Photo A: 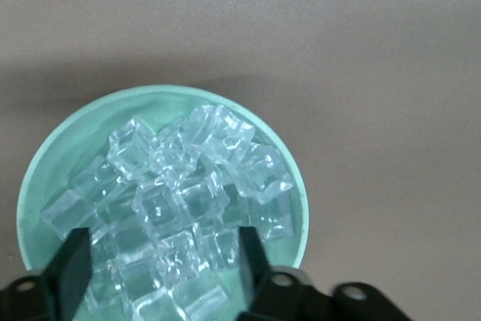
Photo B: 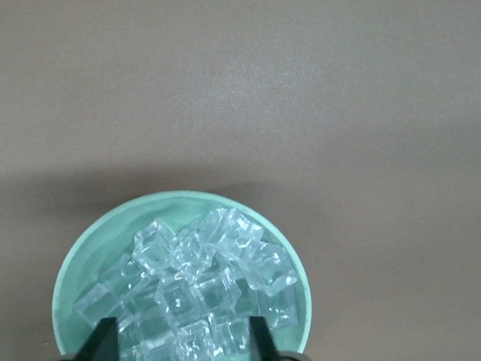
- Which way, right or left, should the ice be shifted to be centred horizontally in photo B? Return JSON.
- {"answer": "right"}
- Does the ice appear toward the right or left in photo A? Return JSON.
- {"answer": "left"}
